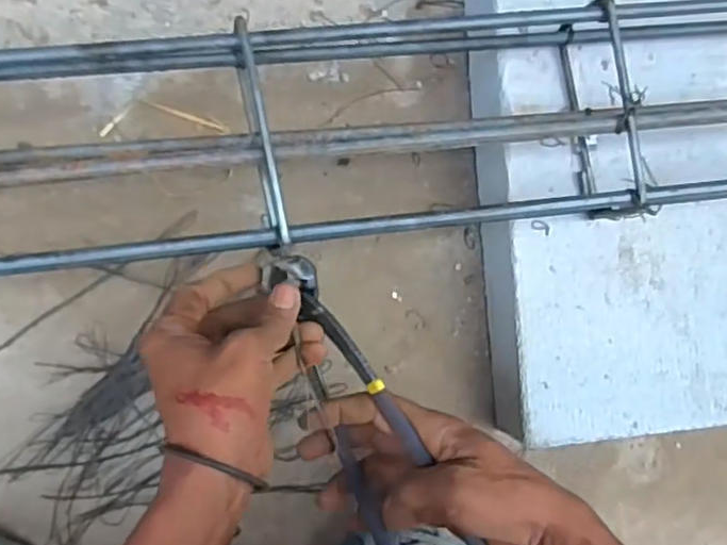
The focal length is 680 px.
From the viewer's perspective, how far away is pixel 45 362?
531mm

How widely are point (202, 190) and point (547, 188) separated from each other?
26.9 centimetres

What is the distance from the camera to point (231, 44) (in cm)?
42.5

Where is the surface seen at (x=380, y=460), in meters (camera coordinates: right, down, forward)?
(0.012, 0.125, 0.444)

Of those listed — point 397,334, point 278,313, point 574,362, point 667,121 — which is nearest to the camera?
point 278,313

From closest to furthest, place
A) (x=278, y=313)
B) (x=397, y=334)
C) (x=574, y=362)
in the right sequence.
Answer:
(x=278, y=313) < (x=574, y=362) < (x=397, y=334)

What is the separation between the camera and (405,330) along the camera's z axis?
1.879ft

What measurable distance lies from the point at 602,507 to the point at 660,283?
20.9 cm

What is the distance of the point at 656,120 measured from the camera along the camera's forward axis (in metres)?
0.449

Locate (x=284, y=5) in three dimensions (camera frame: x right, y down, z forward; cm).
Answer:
(-6.3, -21.5, 57.1)

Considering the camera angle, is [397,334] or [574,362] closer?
[574,362]

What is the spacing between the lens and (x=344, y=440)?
1.409 ft

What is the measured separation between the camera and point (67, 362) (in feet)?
1.748

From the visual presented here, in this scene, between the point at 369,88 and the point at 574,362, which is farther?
the point at 369,88

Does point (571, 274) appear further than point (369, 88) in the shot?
No

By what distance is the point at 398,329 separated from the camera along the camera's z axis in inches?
22.55

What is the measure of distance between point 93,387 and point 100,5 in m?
0.298

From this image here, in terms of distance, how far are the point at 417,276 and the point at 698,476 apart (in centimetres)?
31.5

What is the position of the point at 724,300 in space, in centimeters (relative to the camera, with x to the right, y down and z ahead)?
(28.3, 2.3, 52.3)

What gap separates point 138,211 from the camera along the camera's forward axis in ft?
1.811

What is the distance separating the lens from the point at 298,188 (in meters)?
0.562

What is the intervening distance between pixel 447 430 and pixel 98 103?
37.4 cm

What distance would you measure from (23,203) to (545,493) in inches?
17.43
